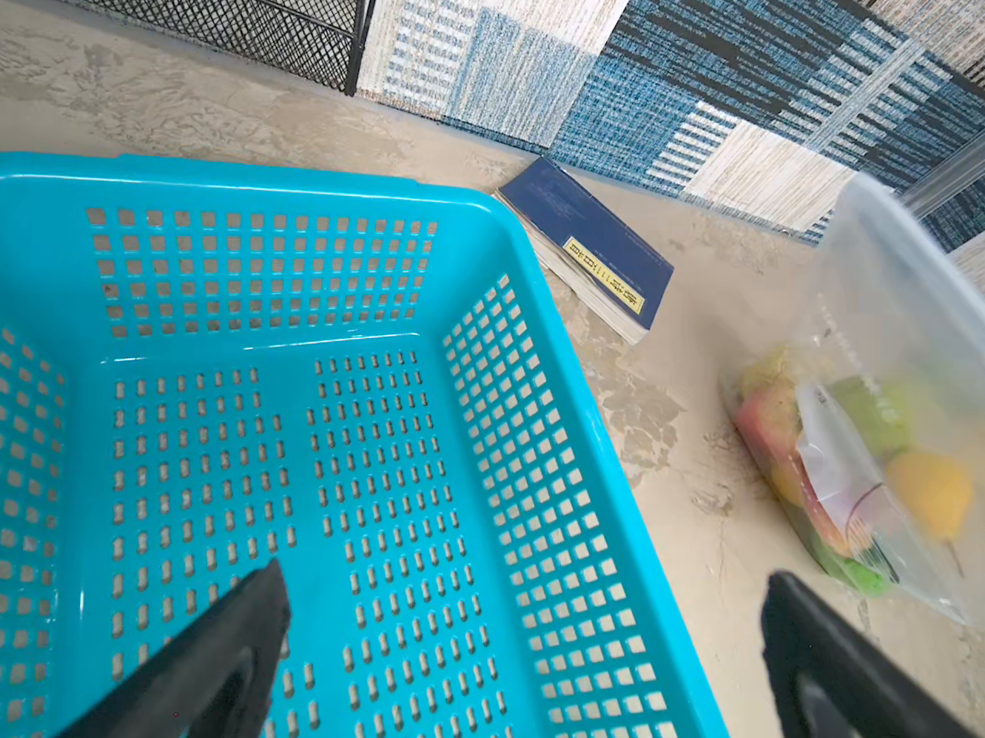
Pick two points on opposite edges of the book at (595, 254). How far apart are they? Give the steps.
Real size ≈ 18.4 cm
Edge pixels: (513, 180), (657, 310)
Size in pixels = √((657 - 513)² + (310 - 180)²) = 194 px
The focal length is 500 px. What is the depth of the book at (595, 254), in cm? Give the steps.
Depth = focal length · real size / size in pixels = 500 · 18.4 / 194 = 47.4 cm
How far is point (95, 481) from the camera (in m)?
0.24
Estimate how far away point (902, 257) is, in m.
0.23
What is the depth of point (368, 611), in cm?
26.0
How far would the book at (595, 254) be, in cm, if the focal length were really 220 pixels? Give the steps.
Depth = focal length · real size / size in pixels = 220 · 18.4 / 194 = 20.9 cm
